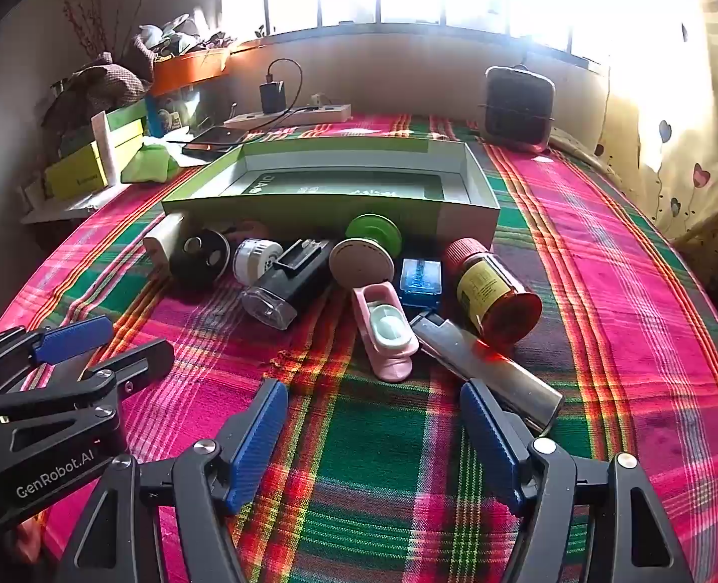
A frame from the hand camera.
Of the spot at (183, 192) and the spot at (167, 150), the camera is farther from the spot at (167, 150).
The spot at (189, 195) is at a depth of 23.1 centimeters.
The camera is separated from the spot at (322, 345) by 14.3 centimeters.
The picture puts the spot at (421, 129) at a depth of 46.6 centimeters.
